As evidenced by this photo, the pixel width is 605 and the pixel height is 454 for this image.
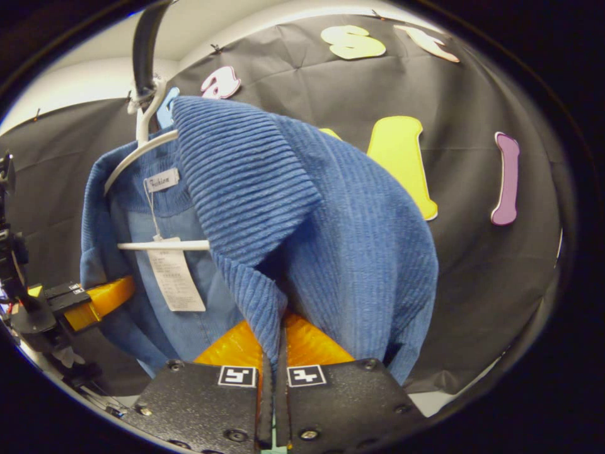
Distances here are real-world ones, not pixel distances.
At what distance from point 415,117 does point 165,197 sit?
0.552 m

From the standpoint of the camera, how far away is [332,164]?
0.102m

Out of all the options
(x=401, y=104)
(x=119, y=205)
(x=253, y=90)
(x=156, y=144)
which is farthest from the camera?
(x=253, y=90)

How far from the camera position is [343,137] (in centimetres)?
46.5

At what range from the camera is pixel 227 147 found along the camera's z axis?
0.086 m

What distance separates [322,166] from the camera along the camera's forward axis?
0.102 metres

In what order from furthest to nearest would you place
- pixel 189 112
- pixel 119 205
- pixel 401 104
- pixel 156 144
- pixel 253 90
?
pixel 253 90, pixel 401 104, pixel 119 205, pixel 156 144, pixel 189 112

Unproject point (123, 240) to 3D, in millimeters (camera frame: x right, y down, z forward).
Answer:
(-181, 15, 145)

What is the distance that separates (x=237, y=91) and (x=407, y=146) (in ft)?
1.944

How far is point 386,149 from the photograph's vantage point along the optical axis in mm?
425

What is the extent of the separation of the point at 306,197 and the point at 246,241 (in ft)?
0.124

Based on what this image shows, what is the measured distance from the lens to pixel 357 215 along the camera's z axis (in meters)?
0.101

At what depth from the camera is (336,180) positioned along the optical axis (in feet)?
0.333

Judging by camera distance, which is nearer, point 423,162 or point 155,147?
point 155,147

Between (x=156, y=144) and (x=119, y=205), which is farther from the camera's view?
(x=119, y=205)

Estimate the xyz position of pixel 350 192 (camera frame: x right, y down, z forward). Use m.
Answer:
(0.025, -0.020, 0.101)

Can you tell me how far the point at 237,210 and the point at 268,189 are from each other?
1.9 centimetres

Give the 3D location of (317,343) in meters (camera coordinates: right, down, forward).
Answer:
(0.011, 0.073, 0.095)

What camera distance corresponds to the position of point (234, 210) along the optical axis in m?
0.089

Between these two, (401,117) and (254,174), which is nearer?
(254,174)

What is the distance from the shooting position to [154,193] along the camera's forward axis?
0.135m

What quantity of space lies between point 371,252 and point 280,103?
60.7 cm

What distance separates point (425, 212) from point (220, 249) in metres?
0.478
